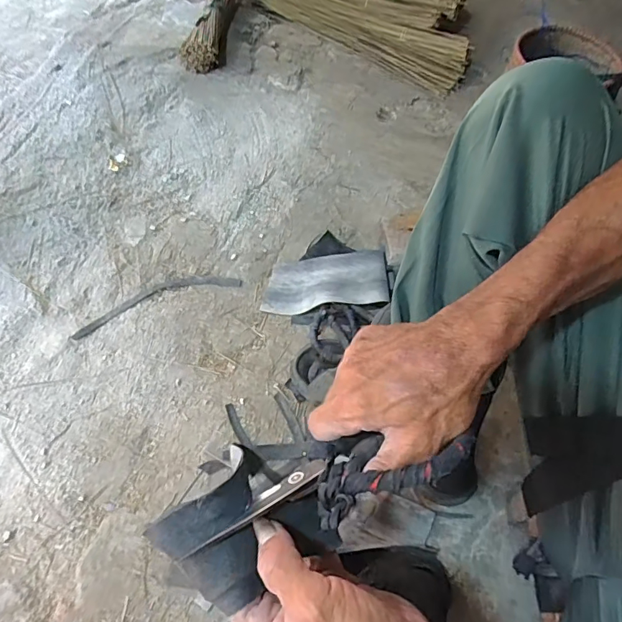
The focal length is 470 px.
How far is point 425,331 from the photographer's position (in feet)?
1.051

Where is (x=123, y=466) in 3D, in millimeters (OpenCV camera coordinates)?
(-252, 209, 628)

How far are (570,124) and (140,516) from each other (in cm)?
62.3

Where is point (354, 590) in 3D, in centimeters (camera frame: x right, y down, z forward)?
(2.4, 15.4, 25.8)

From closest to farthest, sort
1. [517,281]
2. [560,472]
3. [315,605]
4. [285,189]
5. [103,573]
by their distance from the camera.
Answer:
[315,605] < [517,281] < [560,472] < [103,573] < [285,189]

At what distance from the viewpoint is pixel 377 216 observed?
872 mm

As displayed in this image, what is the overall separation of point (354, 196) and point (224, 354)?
15.86 inches

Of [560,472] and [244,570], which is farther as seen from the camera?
[560,472]

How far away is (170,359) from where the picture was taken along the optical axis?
0.708 meters

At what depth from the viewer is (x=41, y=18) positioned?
5.602 feet

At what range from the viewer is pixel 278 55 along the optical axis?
1.109 meters

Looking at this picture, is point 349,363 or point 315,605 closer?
point 315,605

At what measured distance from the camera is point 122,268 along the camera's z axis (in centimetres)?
79.7

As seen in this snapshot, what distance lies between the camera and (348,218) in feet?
2.860

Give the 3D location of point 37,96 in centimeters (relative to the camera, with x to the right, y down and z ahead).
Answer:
(-56.9, -44.8, 97.3)

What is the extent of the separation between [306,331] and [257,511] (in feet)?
1.507

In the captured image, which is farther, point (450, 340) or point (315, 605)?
point (450, 340)

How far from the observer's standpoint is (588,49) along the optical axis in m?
1.021

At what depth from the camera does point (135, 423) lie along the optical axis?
65.8cm

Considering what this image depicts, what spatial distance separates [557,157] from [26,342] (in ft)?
2.418

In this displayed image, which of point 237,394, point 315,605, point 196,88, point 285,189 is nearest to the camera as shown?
point 315,605

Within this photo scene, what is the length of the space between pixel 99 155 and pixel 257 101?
1.161 ft

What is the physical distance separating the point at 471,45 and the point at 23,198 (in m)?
1.009
